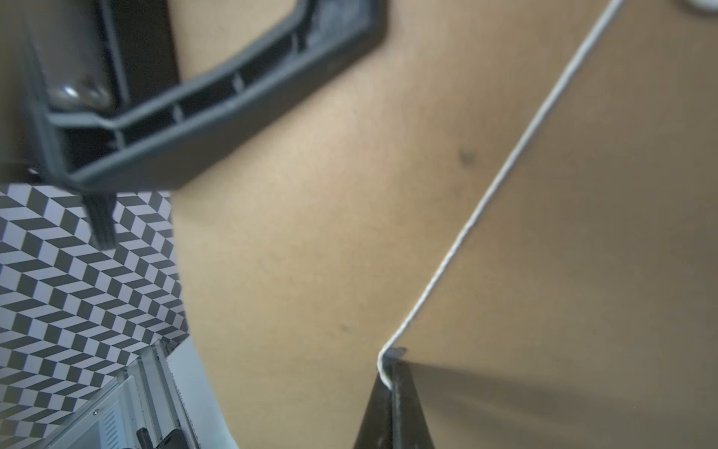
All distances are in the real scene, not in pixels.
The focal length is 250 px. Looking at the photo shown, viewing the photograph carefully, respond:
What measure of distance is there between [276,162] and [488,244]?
0.06 meters

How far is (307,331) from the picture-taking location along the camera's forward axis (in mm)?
84

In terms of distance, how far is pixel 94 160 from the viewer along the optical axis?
0.200ft

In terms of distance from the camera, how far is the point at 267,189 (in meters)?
0.07

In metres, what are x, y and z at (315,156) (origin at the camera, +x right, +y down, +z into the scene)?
(-0.015, -0.018, 0.063)

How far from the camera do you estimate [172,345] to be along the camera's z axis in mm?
555

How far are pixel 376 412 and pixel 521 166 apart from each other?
0.229 feet

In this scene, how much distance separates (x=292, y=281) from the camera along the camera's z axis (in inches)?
3.07

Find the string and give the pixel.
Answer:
(502, 174)

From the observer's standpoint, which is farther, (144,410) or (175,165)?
(144,410)

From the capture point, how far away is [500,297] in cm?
7.2

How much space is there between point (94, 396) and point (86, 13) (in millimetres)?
732

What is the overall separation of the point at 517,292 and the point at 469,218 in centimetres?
2.6

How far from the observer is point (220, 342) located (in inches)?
3.71

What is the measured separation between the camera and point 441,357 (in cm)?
8.1

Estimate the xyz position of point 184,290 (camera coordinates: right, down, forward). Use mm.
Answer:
(-69, 20, 92)

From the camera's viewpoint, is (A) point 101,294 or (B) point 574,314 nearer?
(B) point 574,314

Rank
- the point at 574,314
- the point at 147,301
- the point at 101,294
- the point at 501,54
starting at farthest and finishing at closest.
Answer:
the point at 147,301 > the point at 101,294 > the point at 574,314 > the point at 501,54
